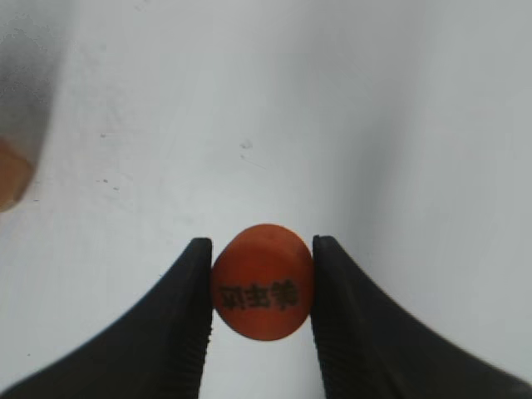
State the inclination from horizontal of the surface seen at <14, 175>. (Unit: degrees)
87 degrees.

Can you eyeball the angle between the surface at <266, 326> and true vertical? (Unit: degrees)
72 degrees.

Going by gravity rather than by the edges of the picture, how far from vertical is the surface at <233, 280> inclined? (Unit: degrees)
75 degrees.

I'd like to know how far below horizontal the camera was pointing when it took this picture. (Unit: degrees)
84 degrees.

